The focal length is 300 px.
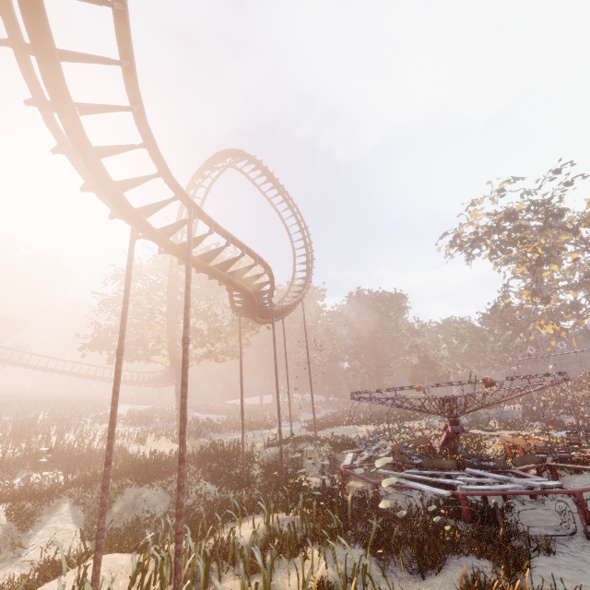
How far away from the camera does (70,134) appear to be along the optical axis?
6008 millimetres

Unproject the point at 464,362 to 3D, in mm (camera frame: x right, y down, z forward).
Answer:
(38779, 15533, 67625)

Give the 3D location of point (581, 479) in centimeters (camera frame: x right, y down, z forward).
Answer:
(1126, 727, 1161)

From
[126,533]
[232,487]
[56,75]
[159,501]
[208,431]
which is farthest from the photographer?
[208,431]

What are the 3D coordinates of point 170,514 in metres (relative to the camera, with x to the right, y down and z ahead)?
(-5.24, 9.22, 12.38)

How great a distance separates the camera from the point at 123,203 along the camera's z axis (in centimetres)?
734

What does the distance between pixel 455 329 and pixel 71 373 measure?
77573mm

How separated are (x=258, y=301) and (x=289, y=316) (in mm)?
60567

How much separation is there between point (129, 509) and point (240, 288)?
10.4 m

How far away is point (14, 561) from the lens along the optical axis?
9109 millimetres

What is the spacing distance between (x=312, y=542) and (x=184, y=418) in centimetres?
585

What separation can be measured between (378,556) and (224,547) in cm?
465

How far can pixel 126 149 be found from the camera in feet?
22.1

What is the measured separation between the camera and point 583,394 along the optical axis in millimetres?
36000

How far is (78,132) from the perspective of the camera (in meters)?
6.05

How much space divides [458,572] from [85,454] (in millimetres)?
21852

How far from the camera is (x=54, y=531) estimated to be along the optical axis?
35.2 ft

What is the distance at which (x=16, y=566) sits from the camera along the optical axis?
9000 mm

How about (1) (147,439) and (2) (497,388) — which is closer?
(2) (497,388)

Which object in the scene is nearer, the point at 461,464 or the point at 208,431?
the point at 461,464

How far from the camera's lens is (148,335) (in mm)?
28859

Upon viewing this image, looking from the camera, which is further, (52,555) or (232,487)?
(232,487)

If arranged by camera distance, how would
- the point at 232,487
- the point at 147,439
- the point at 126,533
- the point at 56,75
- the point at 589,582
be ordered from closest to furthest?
the point at 56,75
the point at 589,582
the point at 126,533
the point at 232,487
the point at 147,439
